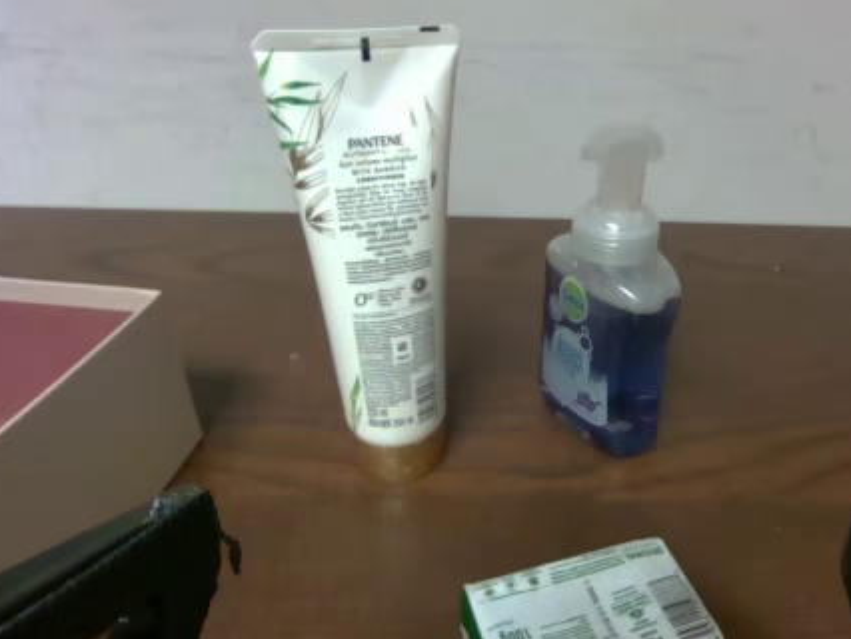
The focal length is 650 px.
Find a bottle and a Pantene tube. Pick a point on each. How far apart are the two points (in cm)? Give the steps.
Bottle: at (612, 298), depth ≈ 30.5 cm
Pantene tube: at (358, 82), depth ≈ 24.3 cm
Offset in the image plane ≈ 13.1 cm
Depth offset = 30.5 - 24.3 = 6.2 cm
Straight-line distance = √(offset in the image plane² + depth offset²) = √(13.1² + 6.2²) = 14.5 cm
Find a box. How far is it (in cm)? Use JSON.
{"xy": [46, 432], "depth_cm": 23.7}
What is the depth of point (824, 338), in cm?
45.9
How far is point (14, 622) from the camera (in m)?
0.063
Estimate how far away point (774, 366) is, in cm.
42.7
